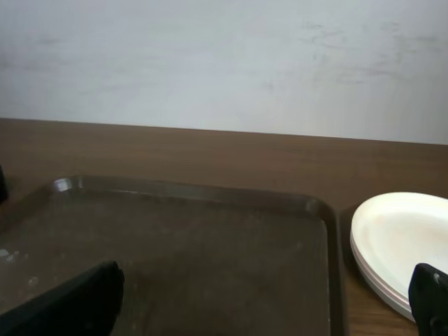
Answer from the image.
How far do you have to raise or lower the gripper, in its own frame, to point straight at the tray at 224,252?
0.156 m down

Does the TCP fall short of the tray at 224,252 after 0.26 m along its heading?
no

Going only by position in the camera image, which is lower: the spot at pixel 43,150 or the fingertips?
the fingertips

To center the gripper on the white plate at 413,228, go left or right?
right

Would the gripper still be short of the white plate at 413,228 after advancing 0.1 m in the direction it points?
yes

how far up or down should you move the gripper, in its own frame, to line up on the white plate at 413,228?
0.146 m down

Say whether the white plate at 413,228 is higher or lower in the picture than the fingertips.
higher

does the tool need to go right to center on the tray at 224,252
no

